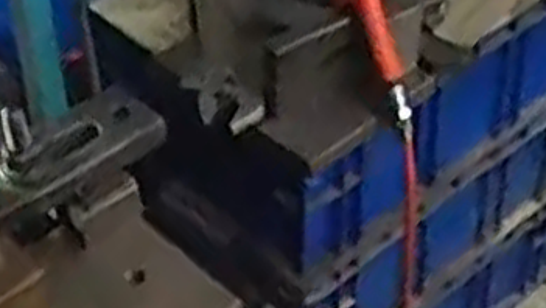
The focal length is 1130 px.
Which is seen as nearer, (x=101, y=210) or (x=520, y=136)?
(x=101, y=210)

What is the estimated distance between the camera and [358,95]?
94.7cm

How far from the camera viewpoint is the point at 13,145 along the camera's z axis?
59.1 cm

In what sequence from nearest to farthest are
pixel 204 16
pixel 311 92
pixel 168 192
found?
pixel 311 92
pixel 204 16
pixel 168 192

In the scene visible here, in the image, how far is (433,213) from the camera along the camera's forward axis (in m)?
1.212

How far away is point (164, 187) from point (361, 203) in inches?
9.70

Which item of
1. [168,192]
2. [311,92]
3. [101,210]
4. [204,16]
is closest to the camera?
[101,210]

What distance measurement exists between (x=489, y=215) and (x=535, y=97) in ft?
0.510

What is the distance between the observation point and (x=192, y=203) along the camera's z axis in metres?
1.105

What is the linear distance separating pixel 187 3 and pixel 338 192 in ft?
0.747

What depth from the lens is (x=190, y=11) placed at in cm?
105.2

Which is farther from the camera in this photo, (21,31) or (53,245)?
(21,31)

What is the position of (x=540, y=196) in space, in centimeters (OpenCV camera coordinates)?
(32.8, 5.3, 137.3)

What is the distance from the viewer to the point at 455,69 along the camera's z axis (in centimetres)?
106.3

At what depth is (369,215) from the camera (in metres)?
1.071

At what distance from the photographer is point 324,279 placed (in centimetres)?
108.7

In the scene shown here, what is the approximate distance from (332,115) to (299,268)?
6.90 inches

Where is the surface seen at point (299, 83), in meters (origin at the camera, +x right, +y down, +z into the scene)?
(0.022, -0.059, 0.937)

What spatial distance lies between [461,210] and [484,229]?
0.084 metres

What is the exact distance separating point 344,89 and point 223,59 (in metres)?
0.111

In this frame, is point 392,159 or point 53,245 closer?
point 53,245

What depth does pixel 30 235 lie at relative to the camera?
0.650 meters

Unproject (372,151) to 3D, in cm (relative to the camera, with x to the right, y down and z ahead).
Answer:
(9.0, -0.2, 101.5)
